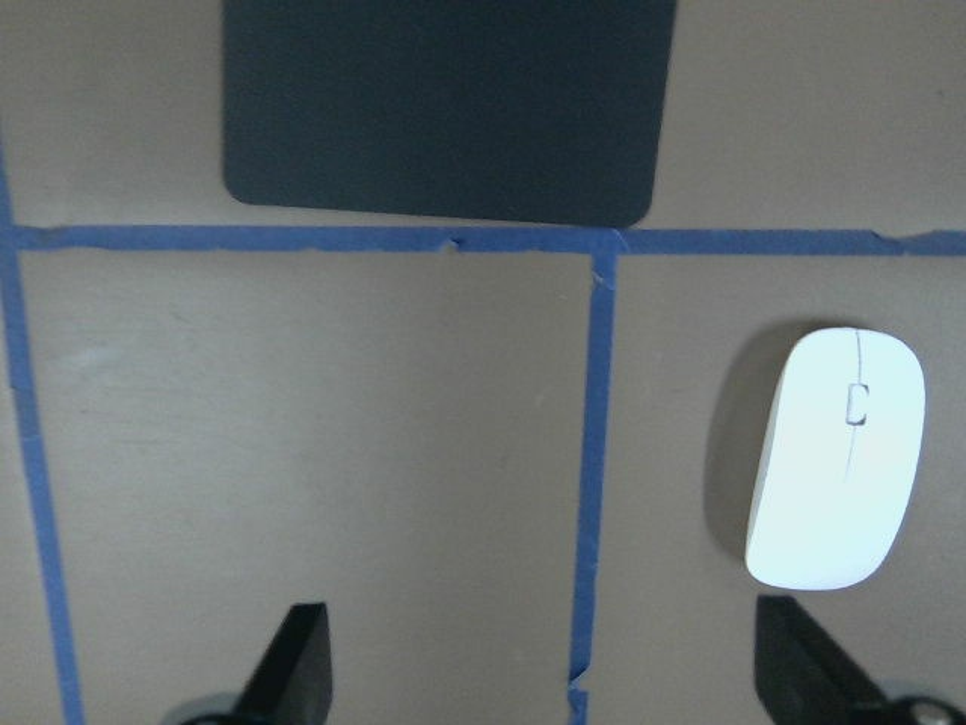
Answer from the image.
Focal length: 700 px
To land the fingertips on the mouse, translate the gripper five inches to the right, one inch up and five inches forward.
